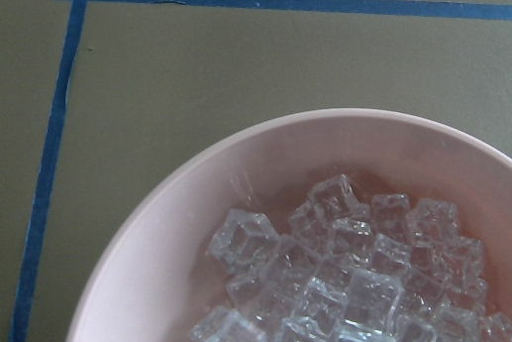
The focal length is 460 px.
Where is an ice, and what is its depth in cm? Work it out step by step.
Pixel: (245, 240)
Opposite edges: (227, 269), (262, 214)
Apparent size = sqrt((262 - 227)**2 + (269 - 214)**2) = 65 px
Real size ~ 3.1 cm
Depth = focal length * real size / apparent size = 460 * 3.1 / 65 = 21.9 cm
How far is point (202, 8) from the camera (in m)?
0.29
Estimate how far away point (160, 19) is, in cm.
28.8
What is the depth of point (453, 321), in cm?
21.3
